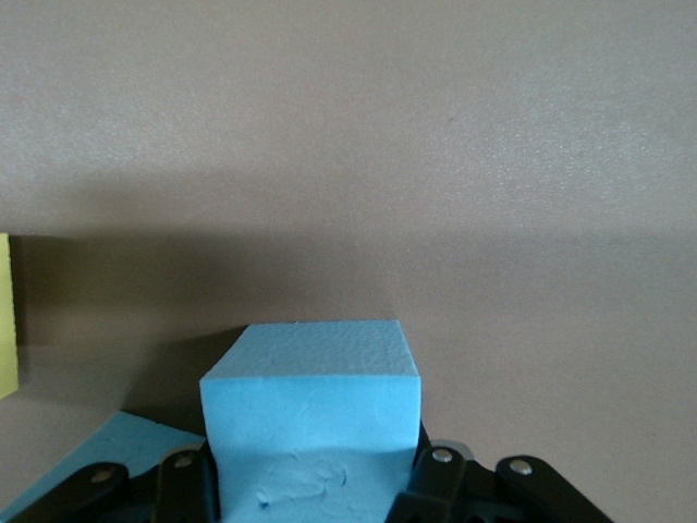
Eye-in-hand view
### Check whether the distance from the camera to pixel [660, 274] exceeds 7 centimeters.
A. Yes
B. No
A

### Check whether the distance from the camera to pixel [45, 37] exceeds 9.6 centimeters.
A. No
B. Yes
B

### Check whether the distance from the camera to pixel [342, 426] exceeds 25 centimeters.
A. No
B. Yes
A

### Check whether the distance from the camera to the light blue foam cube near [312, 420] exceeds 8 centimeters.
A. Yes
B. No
A

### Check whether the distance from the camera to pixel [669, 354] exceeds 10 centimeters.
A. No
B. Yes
B

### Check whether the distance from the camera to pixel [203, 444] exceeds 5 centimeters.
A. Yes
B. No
A

